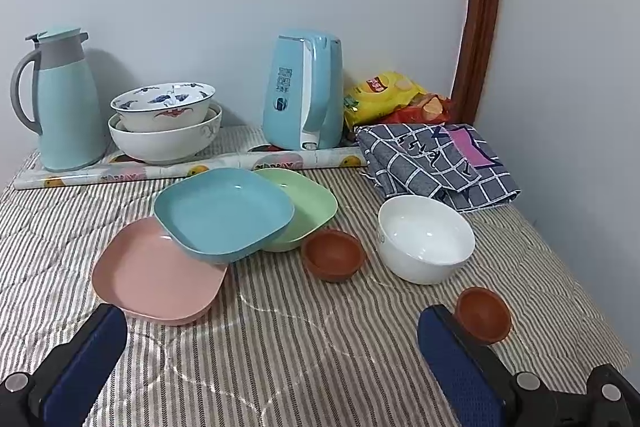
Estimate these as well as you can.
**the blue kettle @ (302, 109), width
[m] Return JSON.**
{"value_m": 0.131}

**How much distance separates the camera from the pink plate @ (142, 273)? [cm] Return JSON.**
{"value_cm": 36.8}

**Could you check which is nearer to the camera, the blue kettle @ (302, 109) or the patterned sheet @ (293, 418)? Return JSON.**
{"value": "patterned sheet"}

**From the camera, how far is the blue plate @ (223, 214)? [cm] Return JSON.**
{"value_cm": 41.1}

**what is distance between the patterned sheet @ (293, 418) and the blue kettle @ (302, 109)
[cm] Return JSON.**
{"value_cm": 44.8}

